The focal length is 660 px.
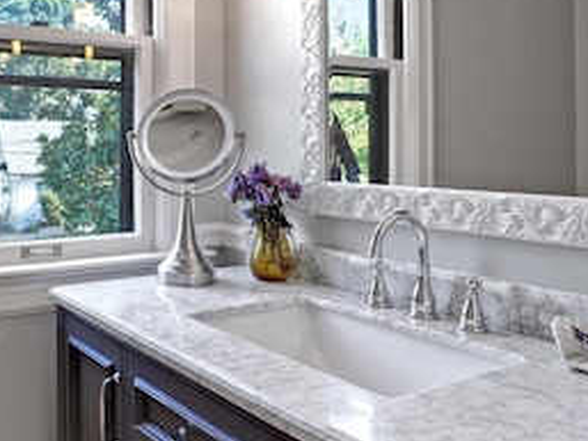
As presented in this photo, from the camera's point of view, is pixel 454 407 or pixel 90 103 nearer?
pixel 454 407

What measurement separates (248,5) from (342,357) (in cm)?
105

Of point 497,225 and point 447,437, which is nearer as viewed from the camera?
point 447,437

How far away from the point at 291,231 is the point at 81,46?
0.79 m

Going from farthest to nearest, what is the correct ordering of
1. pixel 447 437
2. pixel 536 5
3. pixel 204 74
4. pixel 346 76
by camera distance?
pixel 204 74 > pixel 346 76 > pixel 536 5 > pixel 447 437

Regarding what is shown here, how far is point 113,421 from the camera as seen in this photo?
142cm

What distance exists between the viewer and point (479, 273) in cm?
148

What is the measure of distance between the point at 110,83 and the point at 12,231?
519mm

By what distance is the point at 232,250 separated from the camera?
2.09m

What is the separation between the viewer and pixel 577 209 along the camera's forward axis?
51.4 inches

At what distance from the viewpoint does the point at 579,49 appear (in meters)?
1.29

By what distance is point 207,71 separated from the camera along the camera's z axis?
2045mm

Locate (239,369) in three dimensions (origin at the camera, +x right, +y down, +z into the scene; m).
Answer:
(-0.10, 0.24, 1.12)

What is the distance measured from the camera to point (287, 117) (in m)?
1.87

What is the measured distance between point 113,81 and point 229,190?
505 millimetres

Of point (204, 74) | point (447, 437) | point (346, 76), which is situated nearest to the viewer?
point (447, 437)

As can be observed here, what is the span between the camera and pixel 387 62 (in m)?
1.62

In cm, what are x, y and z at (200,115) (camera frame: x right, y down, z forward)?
(-26, -29, 179)

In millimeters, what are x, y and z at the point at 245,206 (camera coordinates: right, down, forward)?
(-137, -41, 1780)

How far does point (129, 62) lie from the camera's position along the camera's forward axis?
1.90 m

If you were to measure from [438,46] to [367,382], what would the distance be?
74cm

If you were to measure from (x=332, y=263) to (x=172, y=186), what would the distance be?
45cm

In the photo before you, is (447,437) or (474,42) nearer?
(447,437)
